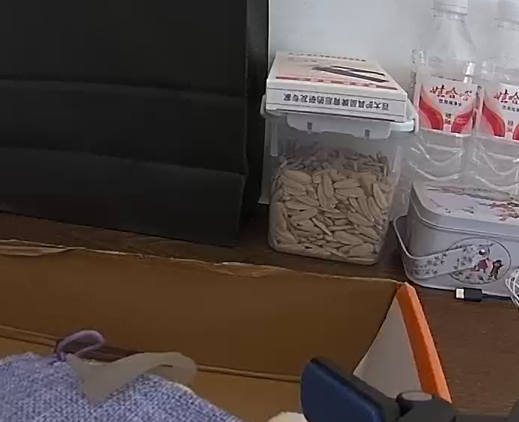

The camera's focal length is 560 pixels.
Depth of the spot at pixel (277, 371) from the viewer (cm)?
30.4
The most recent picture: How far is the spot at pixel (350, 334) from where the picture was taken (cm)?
29.1
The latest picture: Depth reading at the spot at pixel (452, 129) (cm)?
46.2
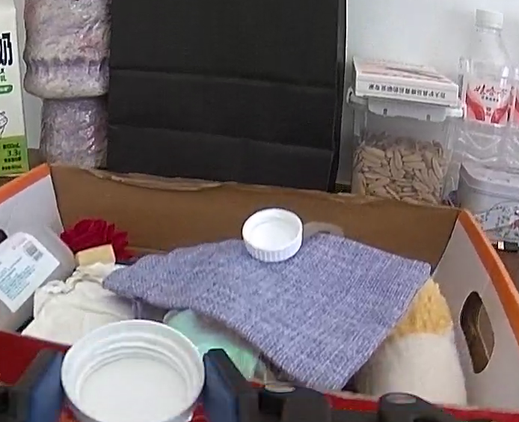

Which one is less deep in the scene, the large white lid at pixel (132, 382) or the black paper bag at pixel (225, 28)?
large white lid
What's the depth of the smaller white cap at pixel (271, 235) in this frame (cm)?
27.7
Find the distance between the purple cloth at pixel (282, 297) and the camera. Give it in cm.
24.5
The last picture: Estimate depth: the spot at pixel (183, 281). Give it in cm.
25.7
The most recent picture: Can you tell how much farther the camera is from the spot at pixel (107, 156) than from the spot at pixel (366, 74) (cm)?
17.0
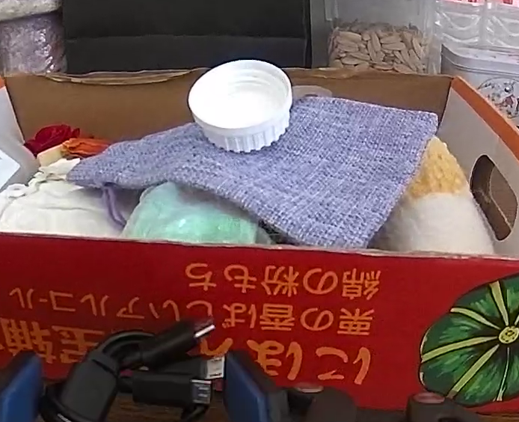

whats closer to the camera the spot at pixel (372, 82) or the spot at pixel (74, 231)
spot at pixel (74, 231)
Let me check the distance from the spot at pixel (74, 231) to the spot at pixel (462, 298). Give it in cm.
15.2
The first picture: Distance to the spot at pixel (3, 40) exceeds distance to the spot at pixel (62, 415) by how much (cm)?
27.9
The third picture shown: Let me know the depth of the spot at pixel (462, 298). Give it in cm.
16.4
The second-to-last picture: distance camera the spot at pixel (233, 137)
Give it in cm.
58.3
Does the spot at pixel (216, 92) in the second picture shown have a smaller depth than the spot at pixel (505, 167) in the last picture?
No
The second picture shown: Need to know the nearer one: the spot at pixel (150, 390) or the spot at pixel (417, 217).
spot at pixel (150, 390)
